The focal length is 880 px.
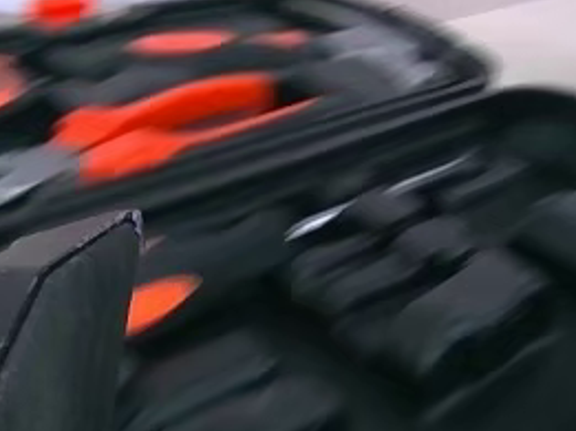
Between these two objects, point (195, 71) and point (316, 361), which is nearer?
point (316, 361)

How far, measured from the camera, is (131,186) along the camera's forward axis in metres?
0.253

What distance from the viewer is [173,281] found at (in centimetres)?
22.2

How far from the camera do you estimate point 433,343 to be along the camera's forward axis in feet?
0.685

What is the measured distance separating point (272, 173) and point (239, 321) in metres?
0.054

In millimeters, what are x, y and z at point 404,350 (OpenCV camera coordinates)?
(28, 32, 209)

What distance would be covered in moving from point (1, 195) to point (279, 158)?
3.17 inches

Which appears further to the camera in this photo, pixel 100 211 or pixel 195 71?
pixel 195 71

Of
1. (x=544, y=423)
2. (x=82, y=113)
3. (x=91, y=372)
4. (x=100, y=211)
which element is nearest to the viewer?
(x=91, y=372)

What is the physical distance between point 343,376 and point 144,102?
12.6 centimetres

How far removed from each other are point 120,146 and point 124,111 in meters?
0.021

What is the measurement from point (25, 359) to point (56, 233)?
2.1 centimetres

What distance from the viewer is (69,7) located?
408 millimetres

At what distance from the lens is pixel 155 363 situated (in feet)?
0.680

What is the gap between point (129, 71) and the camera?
0.327m

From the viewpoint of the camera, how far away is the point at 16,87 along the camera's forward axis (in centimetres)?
30.5

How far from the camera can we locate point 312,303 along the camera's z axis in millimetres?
228

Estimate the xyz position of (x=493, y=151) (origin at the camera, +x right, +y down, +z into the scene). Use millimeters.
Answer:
(74, -23, 308)

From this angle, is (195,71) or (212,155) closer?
(212,155)

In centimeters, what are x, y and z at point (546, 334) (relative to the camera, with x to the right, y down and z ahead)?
(6.9, 3.2, 22.7)

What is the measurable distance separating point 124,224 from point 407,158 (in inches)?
7.71

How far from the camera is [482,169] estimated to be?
11.57 inches

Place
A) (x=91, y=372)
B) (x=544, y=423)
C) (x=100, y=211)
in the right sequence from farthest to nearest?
(x=100, y=211) → (x=544, y=423) → (x=91, y=372)
